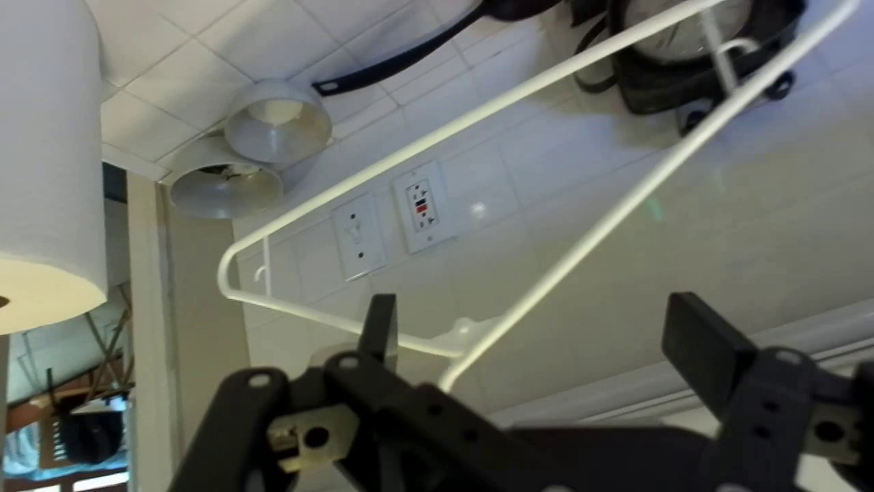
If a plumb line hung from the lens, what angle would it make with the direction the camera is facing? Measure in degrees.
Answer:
70 degrees.
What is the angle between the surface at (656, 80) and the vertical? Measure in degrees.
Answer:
5 degrees.
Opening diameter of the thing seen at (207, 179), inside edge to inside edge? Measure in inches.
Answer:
5.3 inches.
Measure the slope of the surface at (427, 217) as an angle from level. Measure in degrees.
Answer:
90 degrees.
